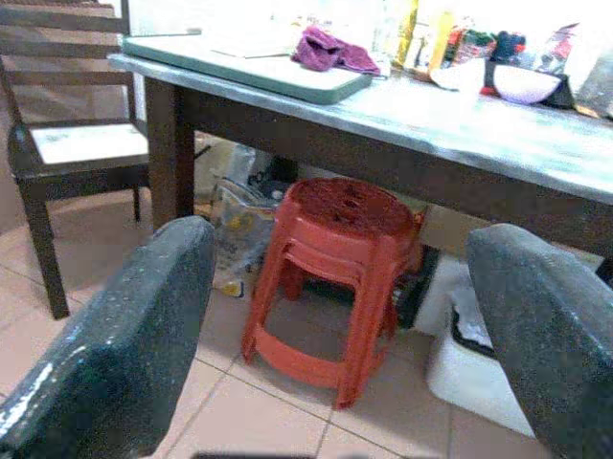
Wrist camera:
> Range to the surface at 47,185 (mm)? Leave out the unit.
852
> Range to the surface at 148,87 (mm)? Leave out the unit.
647
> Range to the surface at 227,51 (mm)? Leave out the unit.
634
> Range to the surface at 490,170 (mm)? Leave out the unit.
475
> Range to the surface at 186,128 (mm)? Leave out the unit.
690
